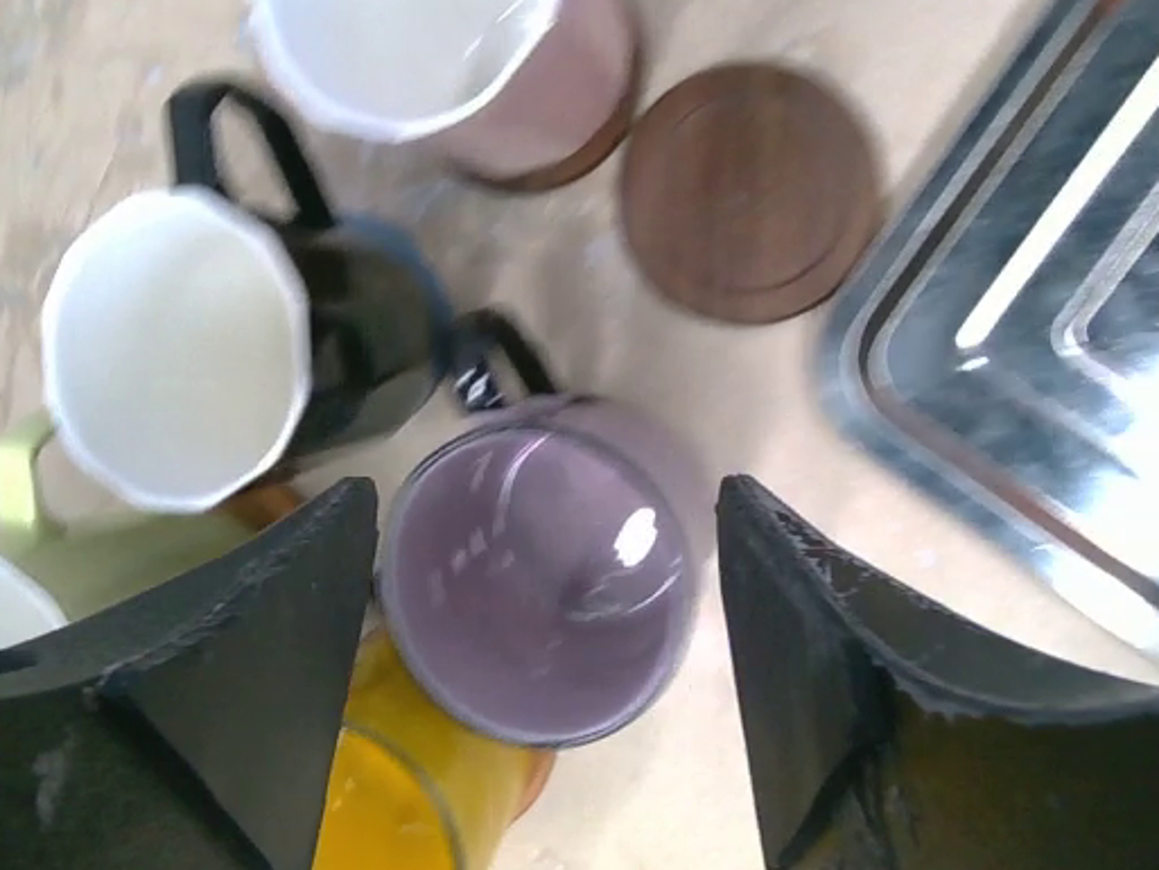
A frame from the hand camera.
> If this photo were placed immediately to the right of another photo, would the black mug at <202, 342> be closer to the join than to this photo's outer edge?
yes
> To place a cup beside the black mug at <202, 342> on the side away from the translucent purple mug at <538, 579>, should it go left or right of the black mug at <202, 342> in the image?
left
